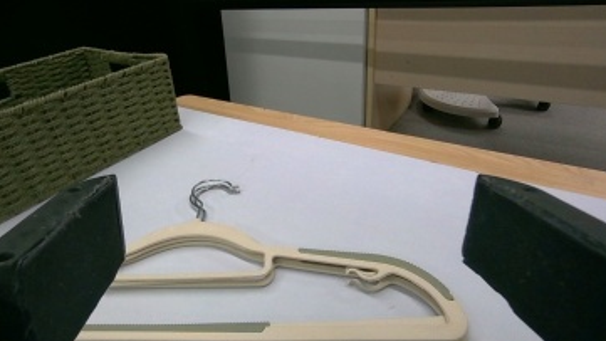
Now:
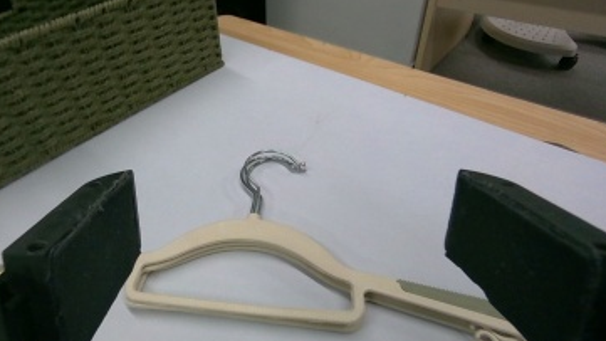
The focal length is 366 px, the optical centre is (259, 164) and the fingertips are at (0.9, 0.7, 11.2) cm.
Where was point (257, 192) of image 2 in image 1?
[201, 207]
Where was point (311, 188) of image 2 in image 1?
[244, 203]
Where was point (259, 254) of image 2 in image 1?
[201, 247]
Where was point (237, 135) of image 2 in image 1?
[189, 174]
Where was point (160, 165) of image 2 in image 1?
[128, 198]
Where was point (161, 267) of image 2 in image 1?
[125, 261]
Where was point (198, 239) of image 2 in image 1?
[154, 238]
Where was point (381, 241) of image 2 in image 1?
[291, 228]
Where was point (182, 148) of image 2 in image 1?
[145, 186]
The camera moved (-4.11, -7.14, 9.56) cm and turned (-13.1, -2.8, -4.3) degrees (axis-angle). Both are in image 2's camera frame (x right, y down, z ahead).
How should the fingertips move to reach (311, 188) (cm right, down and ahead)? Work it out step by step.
Same point in image 1: (244, 203)
Lens distortion: small
Corrected for the turn = (244, 203) rotated by (13.1, 2.8, 4.3) degrees = (262, 118)
Shift in y = 118 - 188 = -70 px
Pixels from centre = 118 - 164 = -46 px
Depth = (focal length * move down - pixels from centre * move ahead) / shift = (366 * (-7.14) - (-46) * 9.56) / (-70) = (-2613.24 - (-439.76)) / (-70) = -2173.48 / (-70) = 31.0 cm
Right of the camera = (x - centre x) * depth / focal length = (311 - 259) * 31.0 / 366 = 4.4 cm
Down from the camera = (y - centre y) * depth / focal length = (188 - 164) * 31.0 / 366 = 2.0 cm
From the fingertips = (right, down, depth) - fingertips = (4.4, 2.0, 31.0) - (0.9, 0.7, 11.2) = (3.5, 1.3, 19.8) cm
If I closed now, would that point be between the fingertips? no
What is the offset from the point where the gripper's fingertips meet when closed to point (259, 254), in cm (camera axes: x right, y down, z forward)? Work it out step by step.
Same point in image 1: (201, 247)
Lens distortion: small
Corrected for the turn = (201, 247) rotated by (13.1, 2.8, 4.3) degrees = (218, 158)
Shift in y = 158 - 254 = -96 px
Pixels from centre = 158 - 164 = -6 px
Depth = (focal length * move down - pixels from centre * move ahead) / shift = (366 * (-7.14) - (-6) * 9.56) / (-96) = (-2613.24 - (-57.36)) / (-96) = -2555.88 / (-96) = 26.6 cm
Right of the camera = (x - centre x) * depth / focal length = (259 - 259) * 26.6 / 366 = 0.0 cm
Down from the camera = (y - centre y) * depth / focal length = (254 - 164) * 26.6 / 366 = 6.5 cm
From the fingertips = (right, down, depth) - fingertips = (0.0, 6.5, 26.6) - (0.9, 0.7, 11.2) = (-0.9, 5.8, 15.4) cm
If I closed now, would that point be between the fingertips? no
